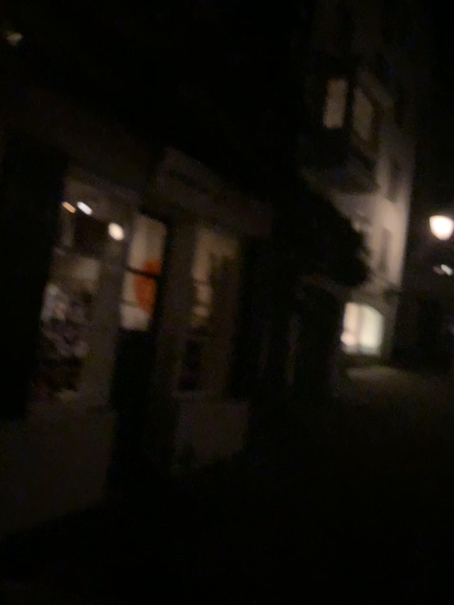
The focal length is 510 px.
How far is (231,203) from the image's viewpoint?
4.76 meters

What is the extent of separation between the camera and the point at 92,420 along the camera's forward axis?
3838mm

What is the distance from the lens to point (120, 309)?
4.28 m

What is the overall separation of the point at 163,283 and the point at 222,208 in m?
0.89

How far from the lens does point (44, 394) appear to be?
11.4ft

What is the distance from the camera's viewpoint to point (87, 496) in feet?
12.4

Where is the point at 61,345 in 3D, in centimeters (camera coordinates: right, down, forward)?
(-122, 36, 379)

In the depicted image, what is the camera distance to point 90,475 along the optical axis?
379 centimetres

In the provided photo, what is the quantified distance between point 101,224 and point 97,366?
111 cm

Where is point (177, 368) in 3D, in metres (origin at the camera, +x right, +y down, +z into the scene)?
(-0.45, 0.68, 4.76)

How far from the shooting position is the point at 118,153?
12.2 ft

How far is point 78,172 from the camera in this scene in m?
3.52

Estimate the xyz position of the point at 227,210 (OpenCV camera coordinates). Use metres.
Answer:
(0.01, -0.80, 4.78)

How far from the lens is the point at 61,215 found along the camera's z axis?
3.39 m
